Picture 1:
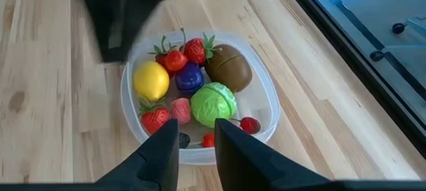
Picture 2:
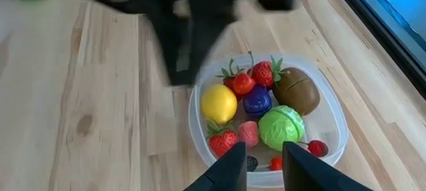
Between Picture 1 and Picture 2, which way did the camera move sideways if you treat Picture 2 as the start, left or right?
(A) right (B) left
(A) right
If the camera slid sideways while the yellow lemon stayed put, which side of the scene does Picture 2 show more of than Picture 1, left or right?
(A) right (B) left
(B) left
